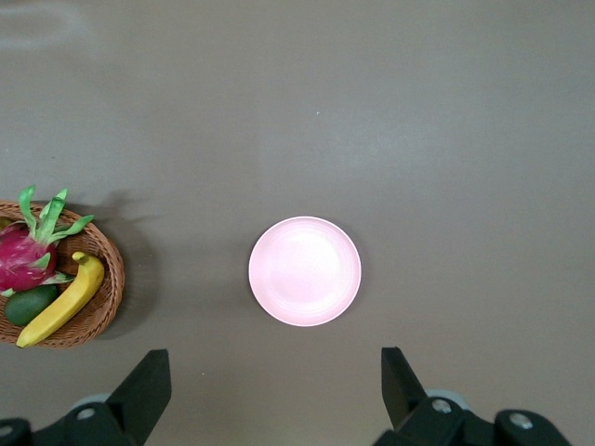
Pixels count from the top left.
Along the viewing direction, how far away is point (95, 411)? 0.105 m
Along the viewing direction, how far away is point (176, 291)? 0.663 m
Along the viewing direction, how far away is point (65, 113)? 0.636 m
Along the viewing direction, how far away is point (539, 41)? 0.601 m
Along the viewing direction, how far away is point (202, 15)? 0.613 m
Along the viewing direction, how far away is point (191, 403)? 0.685 m
